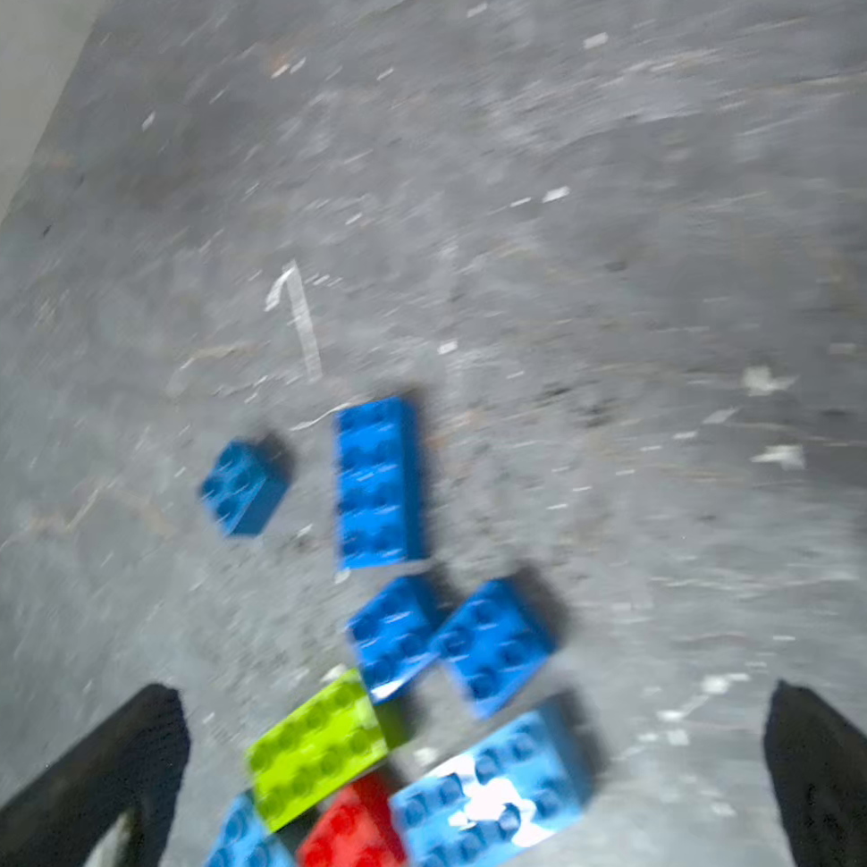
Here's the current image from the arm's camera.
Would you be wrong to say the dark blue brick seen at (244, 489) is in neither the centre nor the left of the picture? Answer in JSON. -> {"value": "yes"}
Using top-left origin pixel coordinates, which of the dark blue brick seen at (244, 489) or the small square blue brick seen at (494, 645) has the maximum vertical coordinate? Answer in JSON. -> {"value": "the small square blue brick"}
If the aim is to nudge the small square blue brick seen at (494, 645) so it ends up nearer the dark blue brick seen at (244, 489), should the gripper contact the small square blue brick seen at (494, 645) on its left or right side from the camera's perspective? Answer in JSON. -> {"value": "right"}
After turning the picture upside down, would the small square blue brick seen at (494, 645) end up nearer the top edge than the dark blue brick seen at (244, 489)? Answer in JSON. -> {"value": "yes"}
